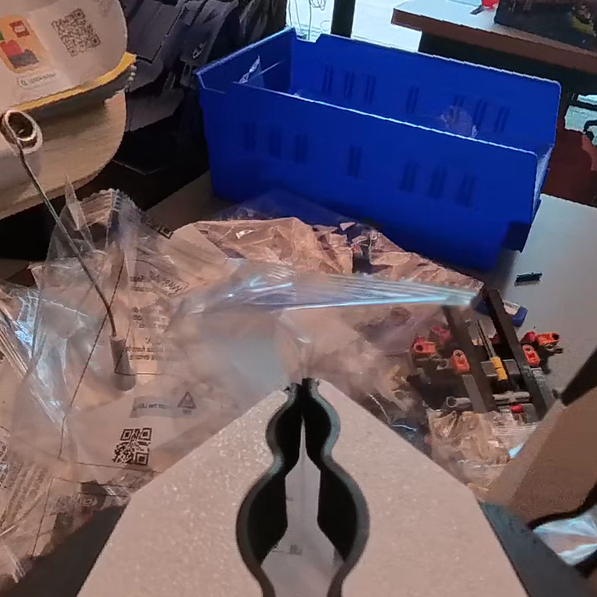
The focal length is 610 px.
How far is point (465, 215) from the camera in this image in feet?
1.711

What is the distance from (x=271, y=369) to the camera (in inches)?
13.39

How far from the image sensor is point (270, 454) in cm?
10.3

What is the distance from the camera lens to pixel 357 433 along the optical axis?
0.360 ft
